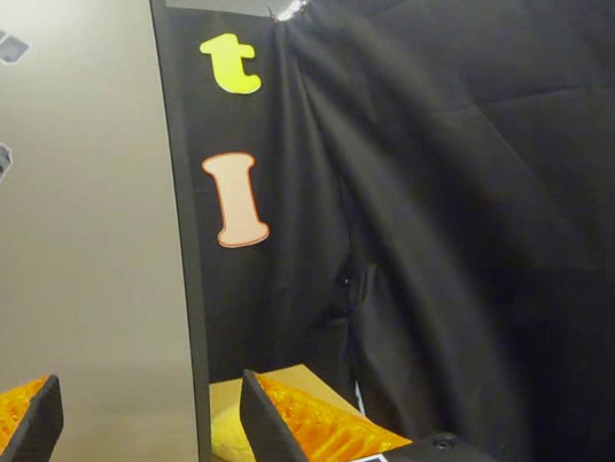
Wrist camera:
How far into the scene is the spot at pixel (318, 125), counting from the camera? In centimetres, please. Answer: 121.5
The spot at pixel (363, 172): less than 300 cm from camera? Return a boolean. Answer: True
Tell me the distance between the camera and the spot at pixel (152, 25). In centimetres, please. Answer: 27.8
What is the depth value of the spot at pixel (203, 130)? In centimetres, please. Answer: 103.3
